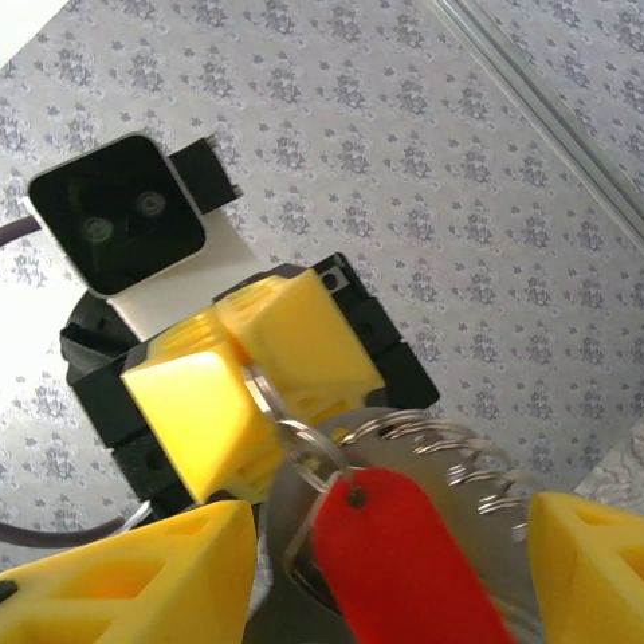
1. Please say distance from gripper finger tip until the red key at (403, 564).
0.7 centimeters
